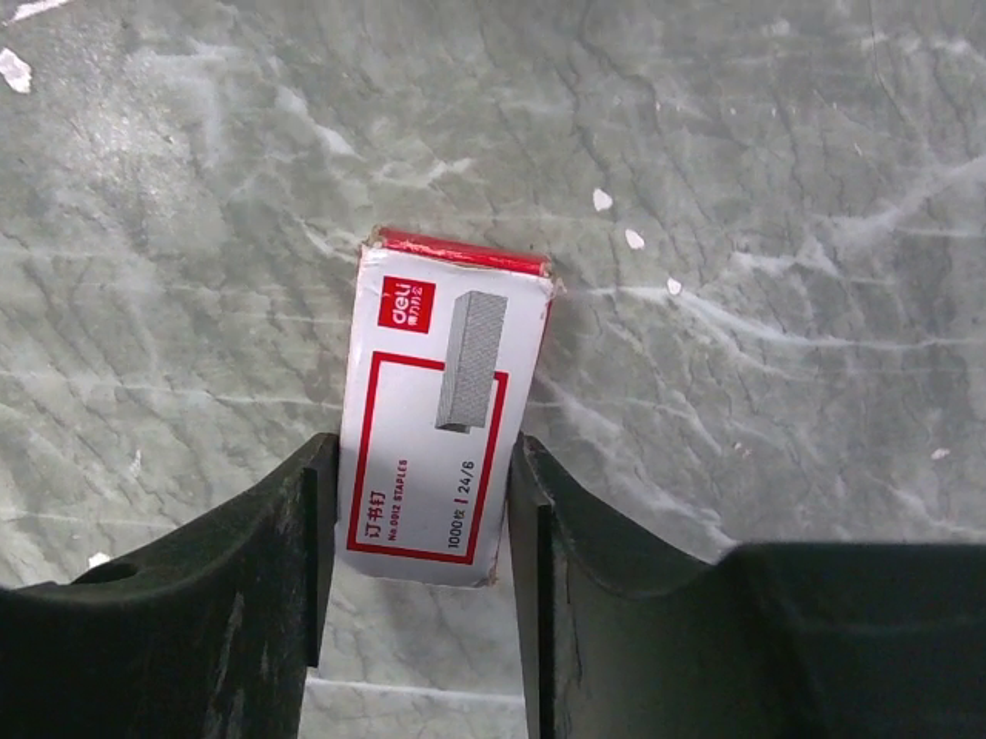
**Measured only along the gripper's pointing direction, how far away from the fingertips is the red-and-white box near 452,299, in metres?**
0.011 metres.

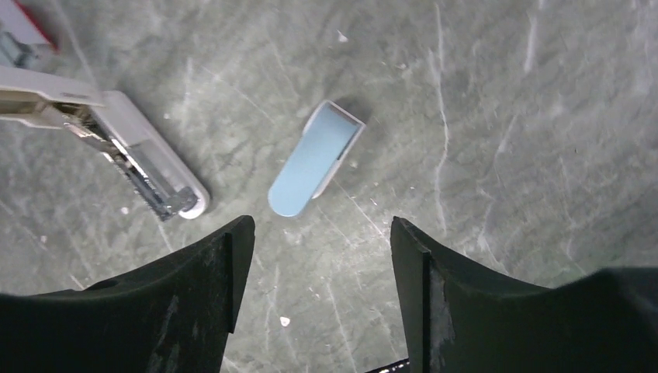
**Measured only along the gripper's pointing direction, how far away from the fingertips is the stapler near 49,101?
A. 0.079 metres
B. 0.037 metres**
A

